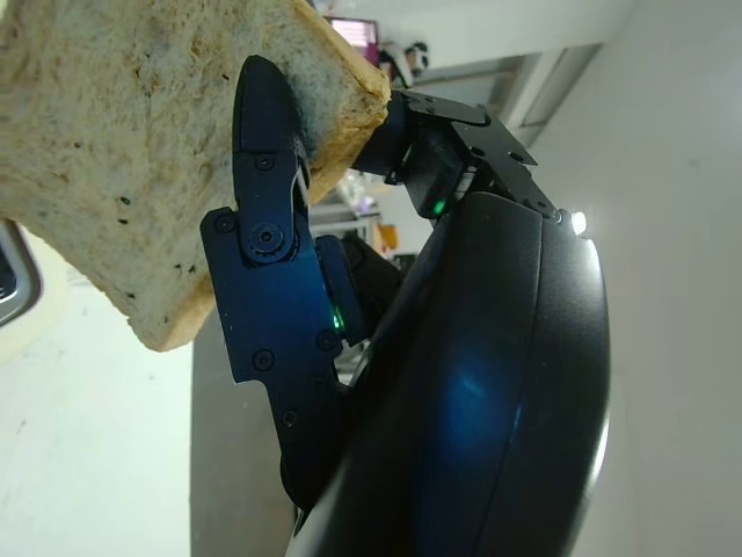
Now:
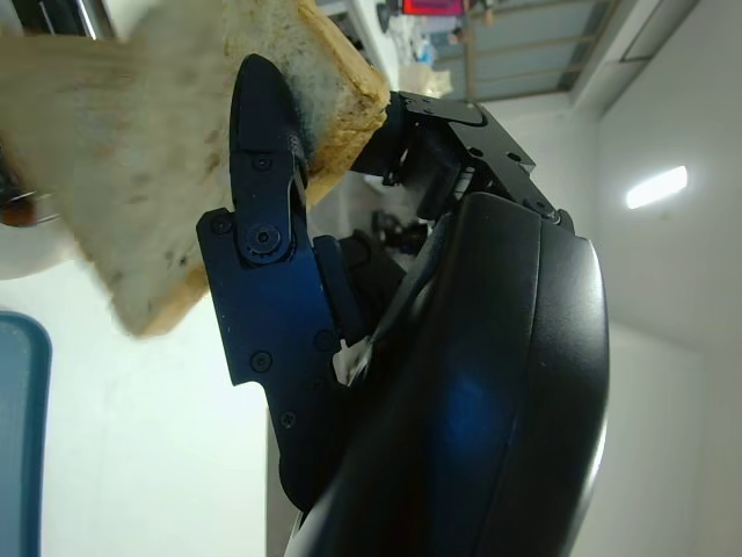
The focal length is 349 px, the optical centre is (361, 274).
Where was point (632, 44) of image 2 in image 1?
[530, 110]
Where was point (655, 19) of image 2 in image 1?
[547, 91]
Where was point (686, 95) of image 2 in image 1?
[578, 154]
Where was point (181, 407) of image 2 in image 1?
[85, 516]
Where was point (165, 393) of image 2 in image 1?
[65, 503]
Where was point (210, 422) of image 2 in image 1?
[120, 528]
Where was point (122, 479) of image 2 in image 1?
out of view
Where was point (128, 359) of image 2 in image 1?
[20, 470]
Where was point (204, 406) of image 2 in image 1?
[113, 510]
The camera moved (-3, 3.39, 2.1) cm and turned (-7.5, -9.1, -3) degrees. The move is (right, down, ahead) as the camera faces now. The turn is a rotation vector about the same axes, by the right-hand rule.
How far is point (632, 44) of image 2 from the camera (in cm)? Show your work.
Same point in image 1: (530, 110)
Lens distortion: small
Corrected for the turn = (530, 110) rotated by (7.5, 9.1, 3) degrees = (634, 41)
Parallax in y = 41 − 44 = -3 px, too small to triangulate
Depth by eye ≈ 346.6 cm
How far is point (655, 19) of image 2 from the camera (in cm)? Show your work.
Same point in image 1: (547, 91)
Lens distortion: too large to triangulate
Depth by eye ≈ 314.6 cm
